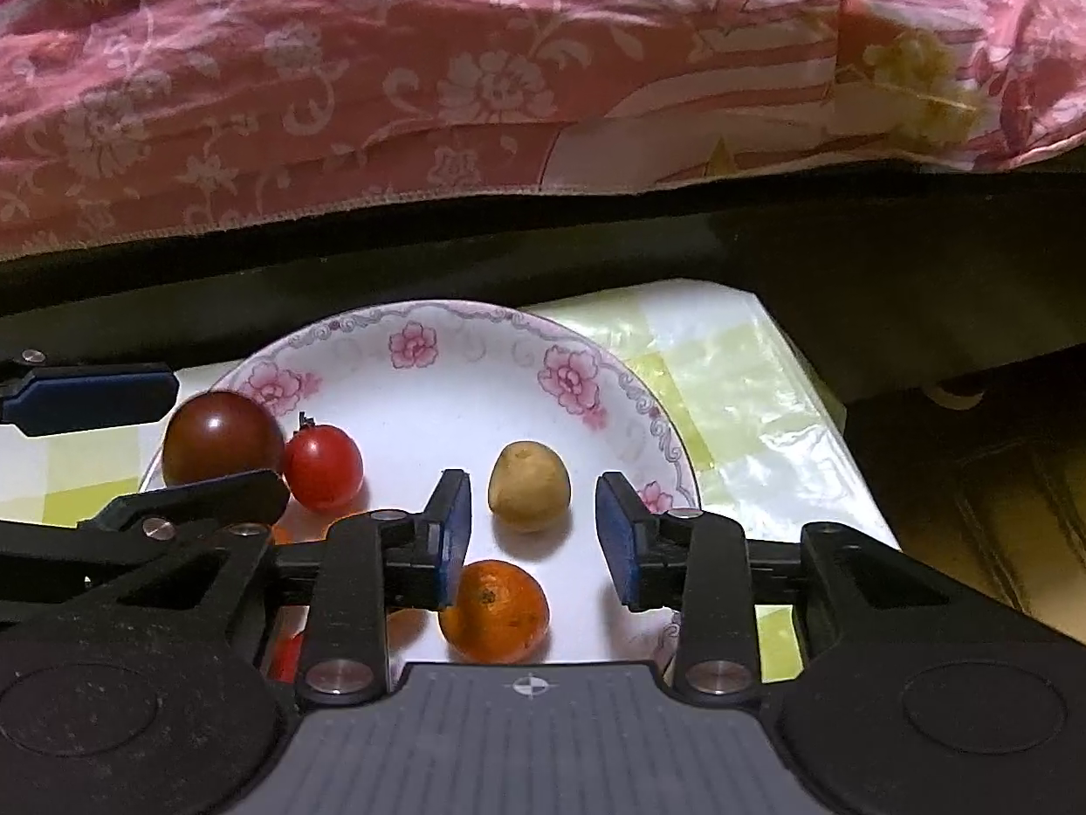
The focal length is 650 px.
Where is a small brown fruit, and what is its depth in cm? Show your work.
Position in the image: (529, 487)
Edge pixels: (529, 440), (529, 533)
Apparent size = 533 − 440 = 93 px
Physical size ≈ 2.8 cm
Distance = focal length × physical size / apparent size = 650 × 2.8 / 93 = 19.6 cm
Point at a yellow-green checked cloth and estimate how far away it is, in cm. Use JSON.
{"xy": [732, 378], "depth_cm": 23.9}
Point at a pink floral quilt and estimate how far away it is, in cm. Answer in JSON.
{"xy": [444, 64], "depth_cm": 22.3}
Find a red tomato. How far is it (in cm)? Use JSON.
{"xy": [324, 466], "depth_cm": 19.9}
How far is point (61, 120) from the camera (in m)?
0.20
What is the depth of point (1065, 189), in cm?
29.0
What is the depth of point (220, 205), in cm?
24.2
